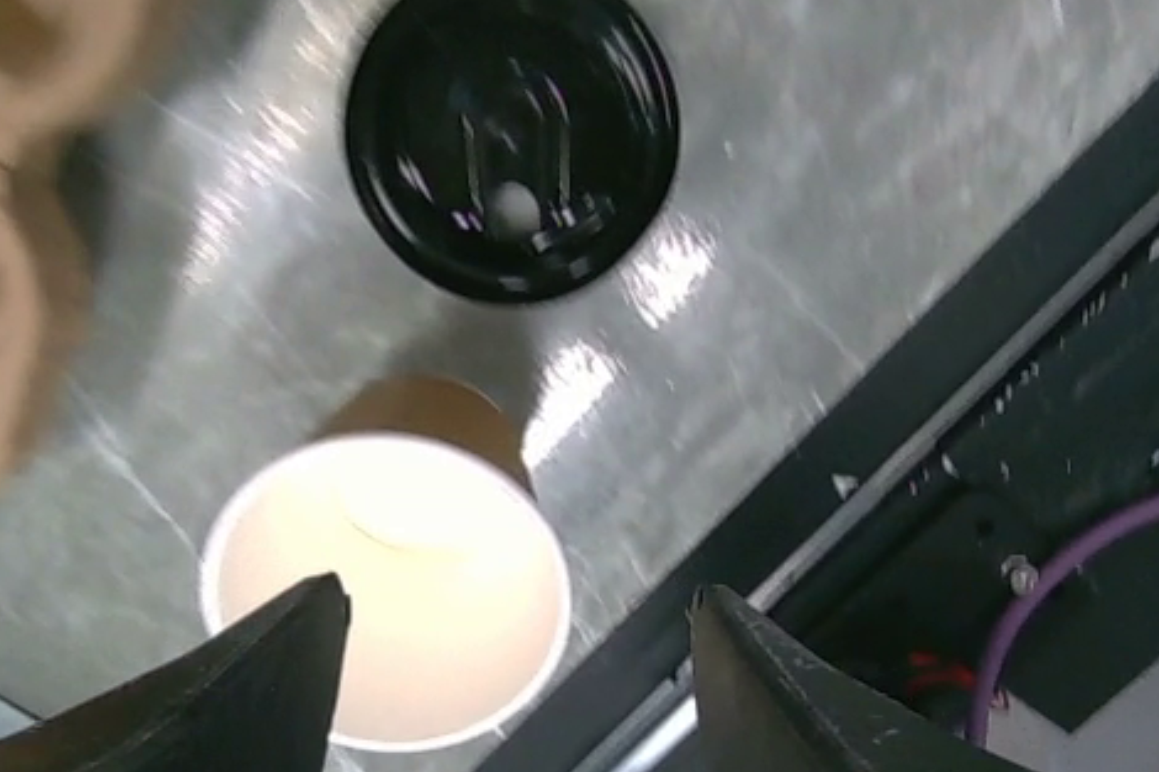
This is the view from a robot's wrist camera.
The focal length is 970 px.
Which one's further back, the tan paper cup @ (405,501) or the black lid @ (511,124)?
The tan paper cup is the more distant one.

